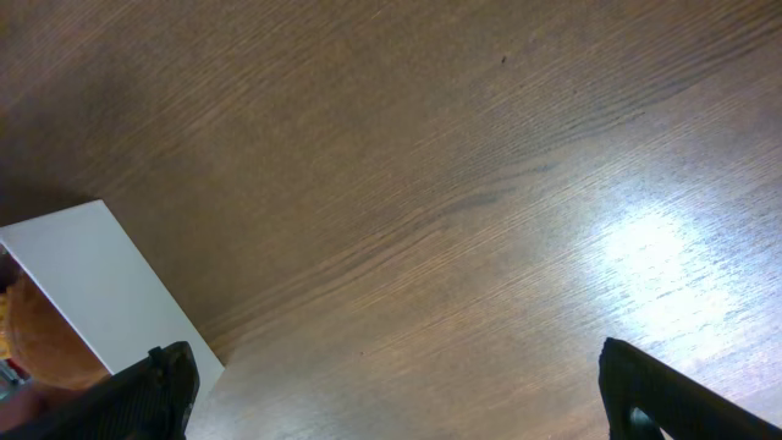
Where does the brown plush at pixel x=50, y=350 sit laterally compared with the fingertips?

For the brown plush at pixel x=50, y=350: 261 mm to the left.

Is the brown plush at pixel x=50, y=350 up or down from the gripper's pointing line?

To aim directly at the brown plush at pixel x=50, y=350, the end effector must shift, in its own frame, down.

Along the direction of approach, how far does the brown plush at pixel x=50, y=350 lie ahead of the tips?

About 160 mm.

